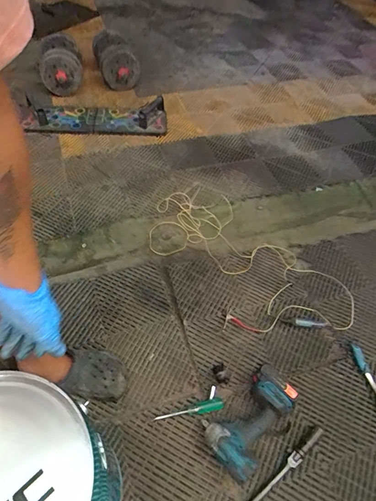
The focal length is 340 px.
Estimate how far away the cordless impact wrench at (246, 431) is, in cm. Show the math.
Opposite edges: (290, 385), (220, 463)
Real size across the view: about 24.9 cm
Size in pixels = sqrt((290 - 220)^2 + (463 - 385)^2) = 105 px
Depth = focal length * real size / size in pixels = 340 * 24.9 / 105 = 80.6 cm
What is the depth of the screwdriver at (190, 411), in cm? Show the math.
Opposite edges: (154, 421), (222, 401)
Real size across the view: about 17.4 cm
Size in pixels = sqrt((222 - 154)^2 + (421 - 401)^2) = 71 px
Depth = focal length * real size / size in pixels = 340 * 17.4 / 71 = 83.3 cm
